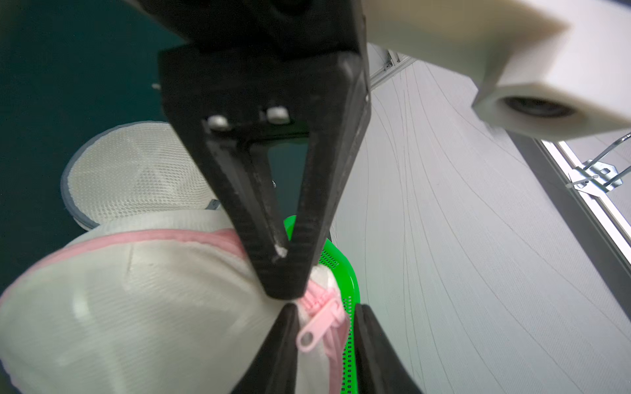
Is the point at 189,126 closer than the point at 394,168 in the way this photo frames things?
Yes

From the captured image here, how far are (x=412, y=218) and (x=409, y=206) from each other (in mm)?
33

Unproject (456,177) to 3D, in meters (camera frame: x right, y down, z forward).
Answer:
(0.342, -0.033, 0.569)

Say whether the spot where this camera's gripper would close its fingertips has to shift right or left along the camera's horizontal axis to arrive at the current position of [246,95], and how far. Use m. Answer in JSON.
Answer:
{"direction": "left", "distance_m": 0.025}

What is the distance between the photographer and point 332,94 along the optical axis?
66mm

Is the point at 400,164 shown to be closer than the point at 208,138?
No

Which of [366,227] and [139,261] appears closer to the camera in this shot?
[139,261]

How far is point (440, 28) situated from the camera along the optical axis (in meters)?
0.073

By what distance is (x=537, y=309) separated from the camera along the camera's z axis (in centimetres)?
44.2

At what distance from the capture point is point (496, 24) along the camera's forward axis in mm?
63

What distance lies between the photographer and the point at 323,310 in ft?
0.297

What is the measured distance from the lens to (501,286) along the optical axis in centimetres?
47.9

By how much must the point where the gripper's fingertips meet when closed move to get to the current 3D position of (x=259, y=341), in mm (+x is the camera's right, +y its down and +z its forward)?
(-30, 13, 6)

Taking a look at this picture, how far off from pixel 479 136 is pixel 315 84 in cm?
64.3

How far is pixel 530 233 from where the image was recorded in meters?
0.470

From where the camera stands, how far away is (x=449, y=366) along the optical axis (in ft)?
1.632

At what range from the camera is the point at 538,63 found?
0.057m

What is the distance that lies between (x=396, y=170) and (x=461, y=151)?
0.556ft

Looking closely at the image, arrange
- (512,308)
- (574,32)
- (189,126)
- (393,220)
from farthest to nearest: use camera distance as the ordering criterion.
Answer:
(393,220)
(512,308)
(189,126)
(574,32)

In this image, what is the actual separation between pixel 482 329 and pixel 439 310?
8.4 cm

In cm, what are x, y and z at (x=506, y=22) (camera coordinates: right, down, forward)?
(5.0, -4.4, 6.1)

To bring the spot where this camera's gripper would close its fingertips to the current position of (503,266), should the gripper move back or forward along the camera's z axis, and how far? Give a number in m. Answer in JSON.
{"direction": "forward", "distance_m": 0.389}

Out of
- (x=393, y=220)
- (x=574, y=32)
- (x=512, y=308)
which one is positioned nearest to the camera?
(x=574, y=32)

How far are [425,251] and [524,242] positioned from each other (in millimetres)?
198

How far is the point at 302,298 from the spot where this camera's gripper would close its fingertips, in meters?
0.013

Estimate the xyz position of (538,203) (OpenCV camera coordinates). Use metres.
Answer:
(0.458, 0.025, 0.471)
